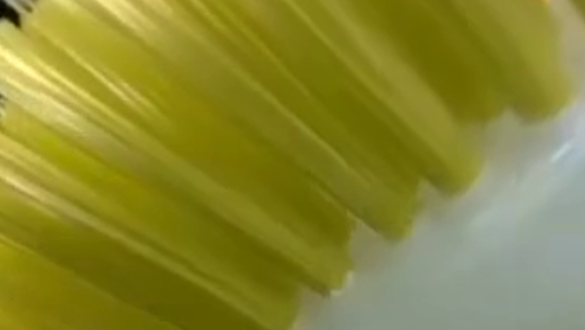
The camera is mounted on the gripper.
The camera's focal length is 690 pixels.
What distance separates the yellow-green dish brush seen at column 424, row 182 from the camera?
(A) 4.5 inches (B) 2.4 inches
(B) 2.4 inches
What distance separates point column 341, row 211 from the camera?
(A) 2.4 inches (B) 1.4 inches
(A) 2.4 inches
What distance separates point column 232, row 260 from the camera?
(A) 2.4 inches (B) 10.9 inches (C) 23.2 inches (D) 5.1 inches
(A) 2.4 inches
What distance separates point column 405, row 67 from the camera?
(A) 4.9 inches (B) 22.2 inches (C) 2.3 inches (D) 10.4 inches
(C) 2.3 inches
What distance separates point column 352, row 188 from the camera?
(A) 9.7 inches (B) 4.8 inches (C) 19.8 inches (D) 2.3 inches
(D) 2.3 inches
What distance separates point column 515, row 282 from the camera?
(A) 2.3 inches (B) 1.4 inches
(A) 2.3 inches
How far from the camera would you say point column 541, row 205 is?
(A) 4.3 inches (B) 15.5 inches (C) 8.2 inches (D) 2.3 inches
(D) 2.3 inches
